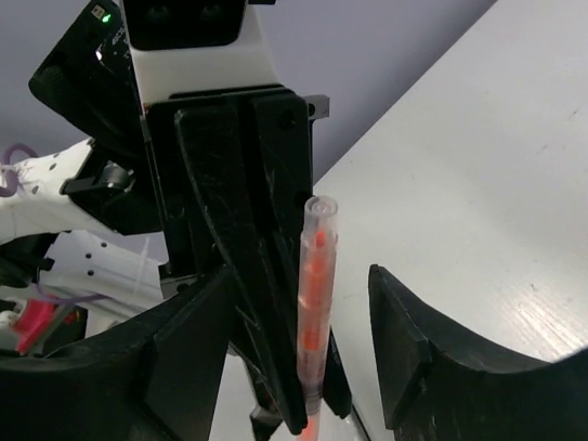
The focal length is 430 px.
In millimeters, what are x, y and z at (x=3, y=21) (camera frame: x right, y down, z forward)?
(-387, -266, 584)

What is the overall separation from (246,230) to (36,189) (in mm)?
262

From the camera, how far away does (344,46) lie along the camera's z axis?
28.85 inches

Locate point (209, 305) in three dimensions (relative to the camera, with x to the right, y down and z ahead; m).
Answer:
(-0.023, 0.023, 0.118)

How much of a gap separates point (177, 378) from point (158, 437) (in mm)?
13

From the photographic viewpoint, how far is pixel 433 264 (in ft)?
1.74

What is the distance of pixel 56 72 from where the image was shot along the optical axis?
213 mm

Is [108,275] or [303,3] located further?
[303,3]

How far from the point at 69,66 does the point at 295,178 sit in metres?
0.13

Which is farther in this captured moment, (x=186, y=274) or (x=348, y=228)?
(x=348, y=228)

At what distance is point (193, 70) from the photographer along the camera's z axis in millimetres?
172

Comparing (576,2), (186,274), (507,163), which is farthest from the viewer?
(576,2)

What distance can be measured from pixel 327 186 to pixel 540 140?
0.36 meters

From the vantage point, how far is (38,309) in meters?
1.32

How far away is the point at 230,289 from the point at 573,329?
0.38 m

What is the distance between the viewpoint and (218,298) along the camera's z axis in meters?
0.13

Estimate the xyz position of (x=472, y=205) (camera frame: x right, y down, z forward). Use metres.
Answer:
(0.230, -0.019, 0.534)

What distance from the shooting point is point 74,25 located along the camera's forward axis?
0.21m

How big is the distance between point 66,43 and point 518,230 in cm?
46.4

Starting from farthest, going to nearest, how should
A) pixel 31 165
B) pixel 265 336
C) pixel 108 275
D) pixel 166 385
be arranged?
pixel 108 275 > pixel 31 165 > pixel 265 336 > pixel 166 385

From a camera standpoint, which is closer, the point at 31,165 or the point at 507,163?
the point at 31,165

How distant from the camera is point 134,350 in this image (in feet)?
0.25

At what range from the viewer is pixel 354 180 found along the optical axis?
2.383ft
